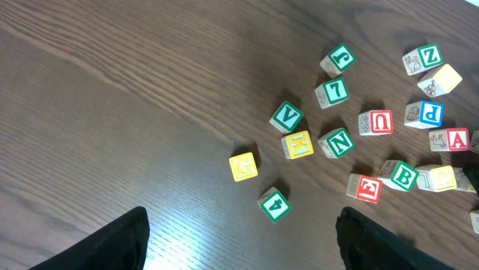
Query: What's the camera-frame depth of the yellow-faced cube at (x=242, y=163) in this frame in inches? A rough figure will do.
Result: about 12 inches
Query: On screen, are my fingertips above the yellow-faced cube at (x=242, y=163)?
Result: no
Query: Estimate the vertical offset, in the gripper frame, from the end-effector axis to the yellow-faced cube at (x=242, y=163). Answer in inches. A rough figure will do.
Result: down: 4 inches
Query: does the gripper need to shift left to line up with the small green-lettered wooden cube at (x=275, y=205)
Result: no
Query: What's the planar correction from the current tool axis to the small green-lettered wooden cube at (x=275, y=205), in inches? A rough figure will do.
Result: right: 2 inches, down: 5 inches
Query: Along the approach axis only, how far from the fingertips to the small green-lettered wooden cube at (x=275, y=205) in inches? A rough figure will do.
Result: about 6 inches
